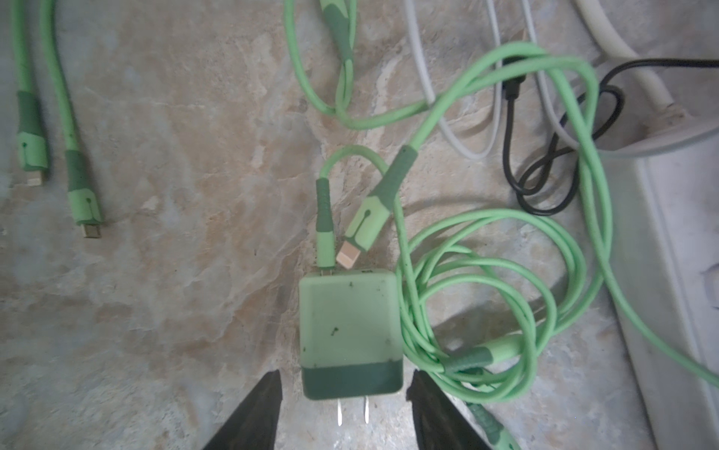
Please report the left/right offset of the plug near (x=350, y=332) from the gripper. 0.2 cm right
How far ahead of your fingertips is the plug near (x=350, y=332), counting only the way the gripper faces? 1.4 cm
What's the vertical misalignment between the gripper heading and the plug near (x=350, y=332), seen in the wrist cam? 1.1 cm up
